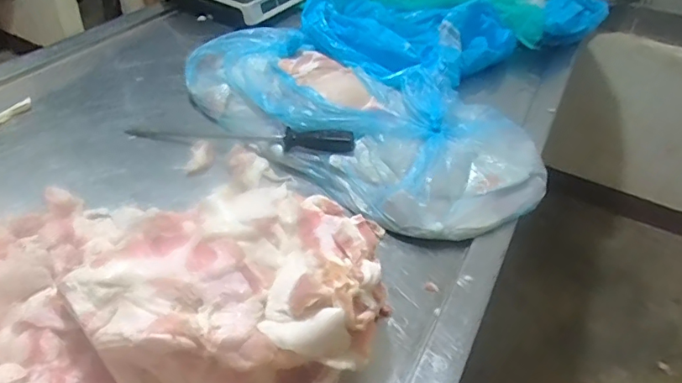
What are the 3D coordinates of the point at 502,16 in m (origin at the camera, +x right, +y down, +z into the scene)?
(0.403, -0.437, 1.256)

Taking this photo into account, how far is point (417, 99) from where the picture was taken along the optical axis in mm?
890

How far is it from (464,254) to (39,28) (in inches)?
87.84

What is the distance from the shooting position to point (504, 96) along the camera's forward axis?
46.94 inches

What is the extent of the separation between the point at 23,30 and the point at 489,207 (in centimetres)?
235.5

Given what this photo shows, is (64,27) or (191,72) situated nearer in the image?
(191,72)

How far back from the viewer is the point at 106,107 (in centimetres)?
97.0

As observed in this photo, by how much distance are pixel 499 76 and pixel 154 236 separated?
940 mm

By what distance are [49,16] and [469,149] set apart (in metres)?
2.10

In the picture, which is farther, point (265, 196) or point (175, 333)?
point (265, 196)

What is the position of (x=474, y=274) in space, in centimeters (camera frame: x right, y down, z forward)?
(18.6, 11.5, 70.0)

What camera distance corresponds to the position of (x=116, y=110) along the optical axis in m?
0.97

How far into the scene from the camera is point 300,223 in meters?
0.61

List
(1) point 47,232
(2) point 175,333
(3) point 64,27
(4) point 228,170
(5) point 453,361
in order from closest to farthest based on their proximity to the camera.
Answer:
(2) point 175,333, (5) point 453,361, (1) point 47,232, (4) point 228,170, (3) point 64,27

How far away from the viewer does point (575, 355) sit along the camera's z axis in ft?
5.02

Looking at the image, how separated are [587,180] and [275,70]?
1486mm

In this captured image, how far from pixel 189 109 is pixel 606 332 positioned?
57.01 inches

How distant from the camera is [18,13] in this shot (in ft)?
7.25

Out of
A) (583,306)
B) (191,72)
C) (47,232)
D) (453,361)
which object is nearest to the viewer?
(453,361)

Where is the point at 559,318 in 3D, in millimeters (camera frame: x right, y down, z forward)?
(703, 409, 1617)

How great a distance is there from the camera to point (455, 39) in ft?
3.59

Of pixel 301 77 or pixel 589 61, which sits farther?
pixel 589 61

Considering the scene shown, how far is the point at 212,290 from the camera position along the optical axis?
0.53m
